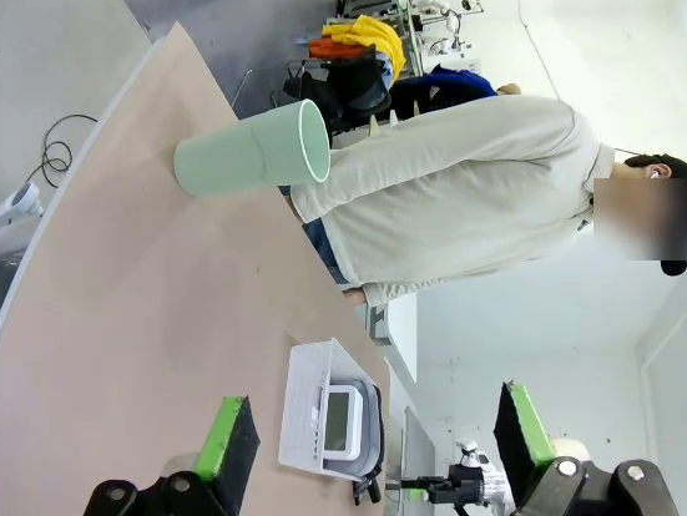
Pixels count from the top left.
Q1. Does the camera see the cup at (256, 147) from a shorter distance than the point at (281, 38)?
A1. Yes.

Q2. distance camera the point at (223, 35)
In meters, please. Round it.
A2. Around 2.10 meters.

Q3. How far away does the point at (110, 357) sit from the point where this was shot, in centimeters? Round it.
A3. Around 36 centimeters.

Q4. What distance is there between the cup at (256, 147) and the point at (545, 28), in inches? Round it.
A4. Around 206 inches.

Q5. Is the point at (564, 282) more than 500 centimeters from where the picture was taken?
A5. No.

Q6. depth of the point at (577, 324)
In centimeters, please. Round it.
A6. Around 319 centimeters.

